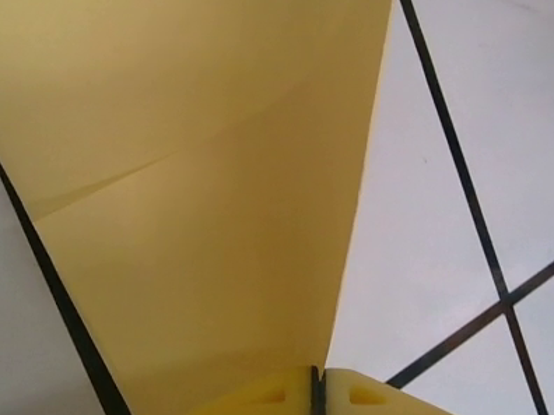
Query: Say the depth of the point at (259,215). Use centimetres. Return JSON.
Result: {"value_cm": 11.6}
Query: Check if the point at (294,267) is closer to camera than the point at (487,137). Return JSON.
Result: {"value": true}
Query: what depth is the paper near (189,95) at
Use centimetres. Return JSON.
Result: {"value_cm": 11.1}
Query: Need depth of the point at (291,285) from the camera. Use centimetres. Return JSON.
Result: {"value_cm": 11.9}
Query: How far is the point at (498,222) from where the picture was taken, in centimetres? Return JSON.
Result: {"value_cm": 15.0}
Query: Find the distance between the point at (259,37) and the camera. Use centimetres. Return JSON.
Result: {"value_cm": 11.8}
